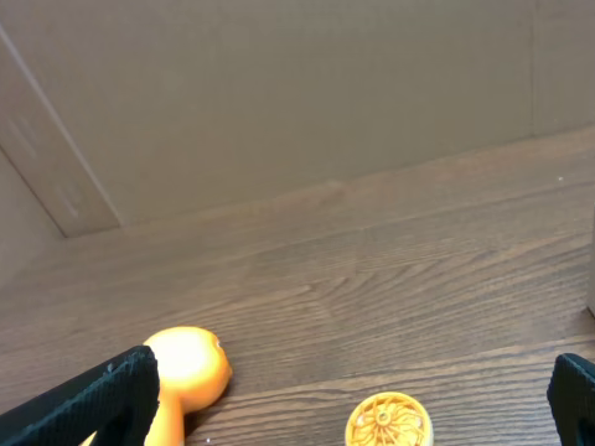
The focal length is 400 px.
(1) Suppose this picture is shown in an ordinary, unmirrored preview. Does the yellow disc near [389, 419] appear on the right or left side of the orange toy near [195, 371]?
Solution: Right.
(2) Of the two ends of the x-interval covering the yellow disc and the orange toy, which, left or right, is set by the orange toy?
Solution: Left.
